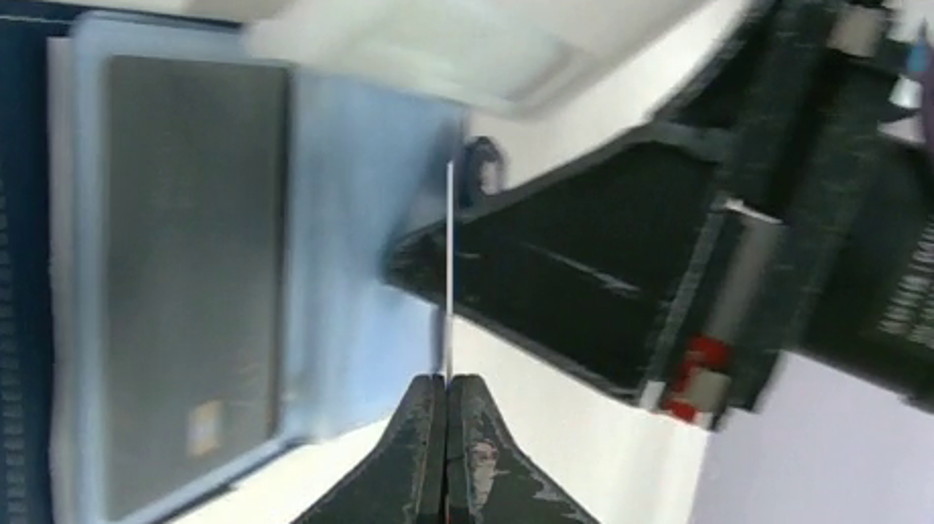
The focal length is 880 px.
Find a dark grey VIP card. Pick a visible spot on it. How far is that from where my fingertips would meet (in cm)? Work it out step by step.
Where the fingertips would meet: at (449, 395), depth ~ 14.9 cm
Dark grey VIP card: at (191, 114), depth ~ 17.1 cm
Forward = object depth - fingertip depth = 17.1 - 14.9 = 2.2 cm
Right of the fingertips ~ -5.1 cm
Down from the fingertips ~ -5.2 cm
Total distance = sqrt(forward**2 + right**2 + down**2) = sqrt(2.2**2 + (-5.1)**2 + (-5.2)**2) = 7.6 cm
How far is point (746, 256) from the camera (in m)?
0.19
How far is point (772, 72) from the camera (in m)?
0.18
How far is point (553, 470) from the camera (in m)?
0.41
